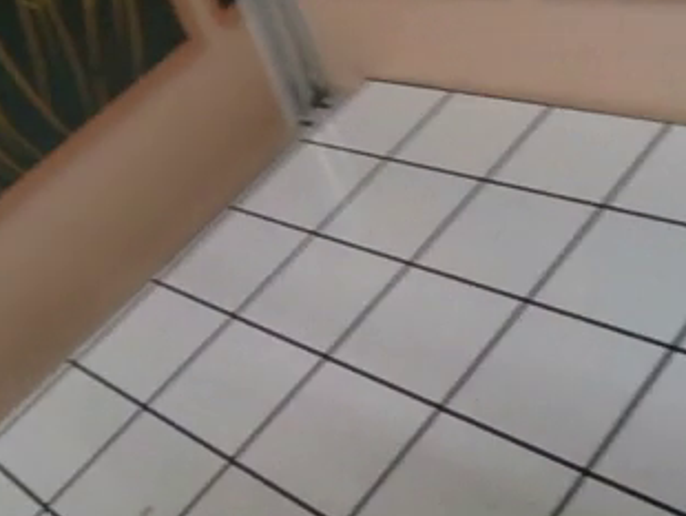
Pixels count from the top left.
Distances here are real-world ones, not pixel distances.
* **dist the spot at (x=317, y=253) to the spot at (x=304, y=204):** 7.0 cm
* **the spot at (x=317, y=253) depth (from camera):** 70.3 cm
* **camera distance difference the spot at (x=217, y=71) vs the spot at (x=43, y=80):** 13.5 cm
